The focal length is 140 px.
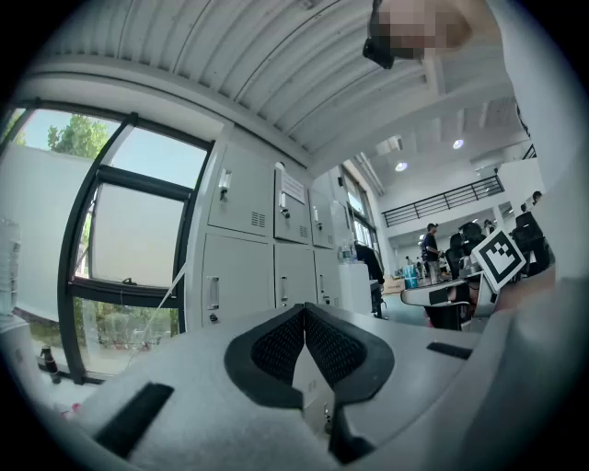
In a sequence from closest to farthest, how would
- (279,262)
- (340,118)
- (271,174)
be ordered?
(279,262)
(271,174)
(340,118)

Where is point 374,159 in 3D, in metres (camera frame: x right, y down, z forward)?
(2.924, -2.881, 4.498)

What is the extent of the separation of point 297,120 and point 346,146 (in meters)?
0.680

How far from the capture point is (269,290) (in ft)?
1.829

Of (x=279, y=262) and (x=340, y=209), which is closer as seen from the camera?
(x=279, y=262)

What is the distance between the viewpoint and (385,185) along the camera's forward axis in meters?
5.651

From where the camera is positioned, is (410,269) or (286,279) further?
(410,269)

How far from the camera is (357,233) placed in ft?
12.543

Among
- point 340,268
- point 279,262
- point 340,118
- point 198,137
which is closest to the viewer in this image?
point 279,262

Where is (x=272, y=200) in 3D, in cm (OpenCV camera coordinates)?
(-12.5, -18.4, 70.3)

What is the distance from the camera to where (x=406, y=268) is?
354.6cm

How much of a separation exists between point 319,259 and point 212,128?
1615 millimetres

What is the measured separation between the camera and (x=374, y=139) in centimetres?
134.4

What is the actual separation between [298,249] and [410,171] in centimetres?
704.0

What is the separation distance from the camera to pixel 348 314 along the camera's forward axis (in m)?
0.086

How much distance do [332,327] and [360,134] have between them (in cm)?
195.1

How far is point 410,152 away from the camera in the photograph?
3836 millimetres

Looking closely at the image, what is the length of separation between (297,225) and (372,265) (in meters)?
2.283

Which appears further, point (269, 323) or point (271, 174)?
point (271, 174)

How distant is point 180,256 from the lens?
0.848m

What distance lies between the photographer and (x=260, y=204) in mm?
641

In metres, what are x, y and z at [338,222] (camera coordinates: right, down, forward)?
(0.396, -0.127, 1.301)

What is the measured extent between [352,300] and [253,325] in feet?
3.337
